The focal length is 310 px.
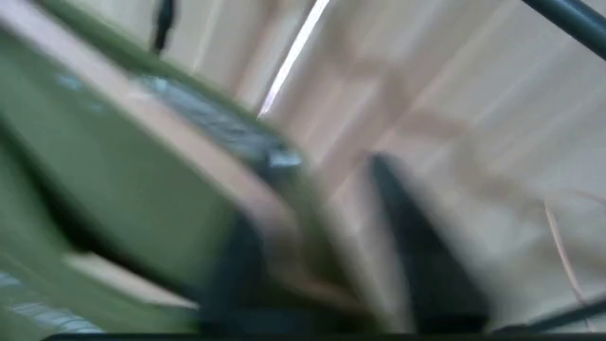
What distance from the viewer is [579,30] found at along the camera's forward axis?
0.25m

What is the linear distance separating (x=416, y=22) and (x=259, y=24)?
1.008 ft

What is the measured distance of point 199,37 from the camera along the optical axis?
2.318ft

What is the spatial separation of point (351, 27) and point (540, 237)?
57.0cm

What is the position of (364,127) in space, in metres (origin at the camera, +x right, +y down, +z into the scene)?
(0.132, -0.090, 0.652)

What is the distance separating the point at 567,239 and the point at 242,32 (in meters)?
0.79

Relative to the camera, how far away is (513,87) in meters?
0.51

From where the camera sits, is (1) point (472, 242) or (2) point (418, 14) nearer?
(2) point (418, 14)

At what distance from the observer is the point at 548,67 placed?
0.48m

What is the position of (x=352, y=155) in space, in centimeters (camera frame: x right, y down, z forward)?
(11.7, -3.3, 70.3)

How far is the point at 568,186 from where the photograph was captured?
55.6cm

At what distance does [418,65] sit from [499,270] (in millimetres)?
517

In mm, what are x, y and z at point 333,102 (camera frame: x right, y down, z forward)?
(70, -143, 660)

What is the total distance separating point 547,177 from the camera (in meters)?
0.56

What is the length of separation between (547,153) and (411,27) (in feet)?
1.07

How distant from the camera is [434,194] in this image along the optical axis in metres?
0.68

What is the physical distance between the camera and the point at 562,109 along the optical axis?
497 millimetres

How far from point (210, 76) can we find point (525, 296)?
917mm

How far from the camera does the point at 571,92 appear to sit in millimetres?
481
